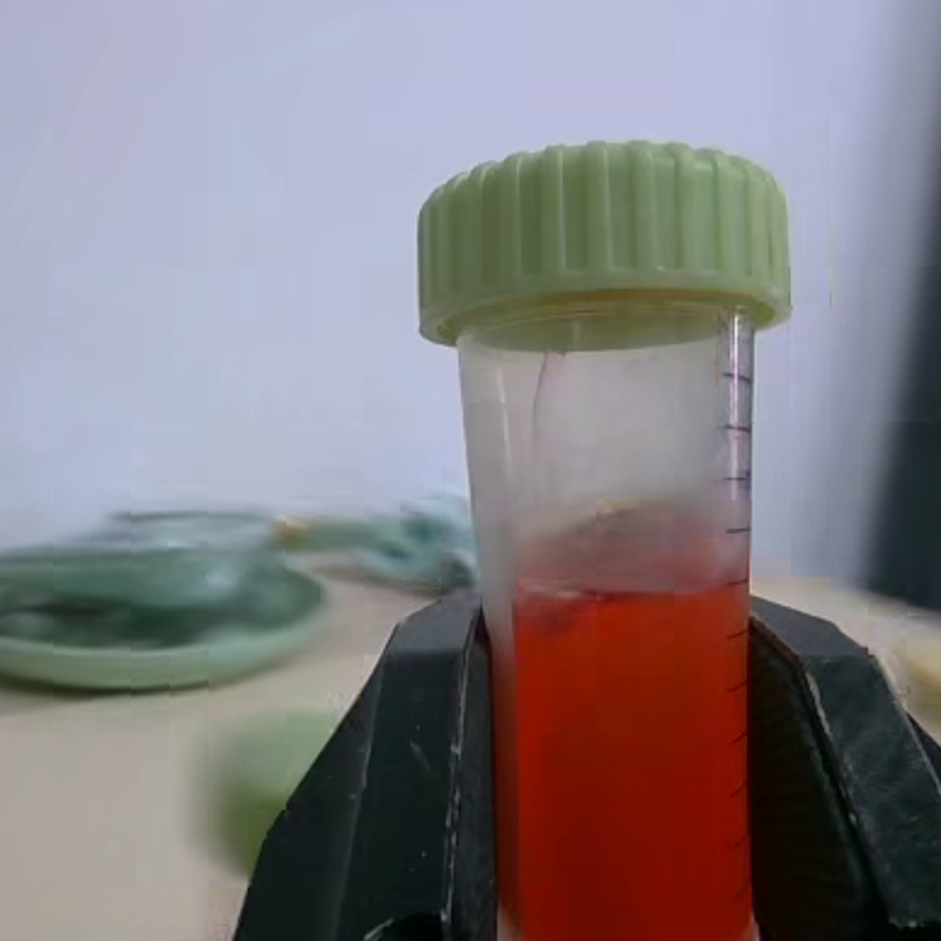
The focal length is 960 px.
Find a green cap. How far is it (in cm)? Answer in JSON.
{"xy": [549, 224], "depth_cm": 7.4}
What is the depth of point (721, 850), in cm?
8.1
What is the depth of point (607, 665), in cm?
7.8
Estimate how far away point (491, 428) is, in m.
0.082
